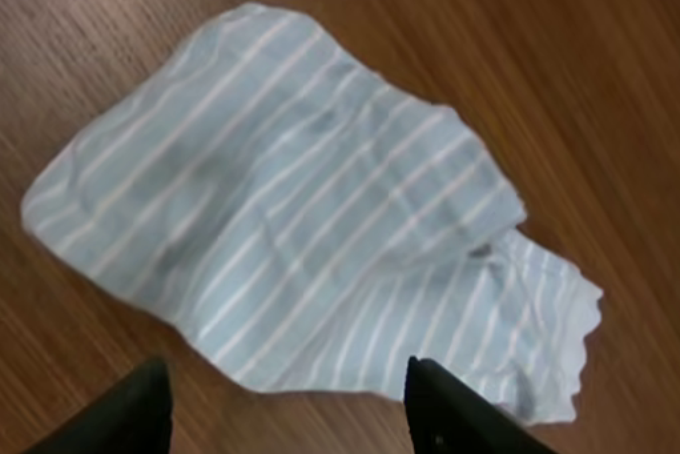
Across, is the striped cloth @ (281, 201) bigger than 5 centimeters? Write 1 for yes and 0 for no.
1
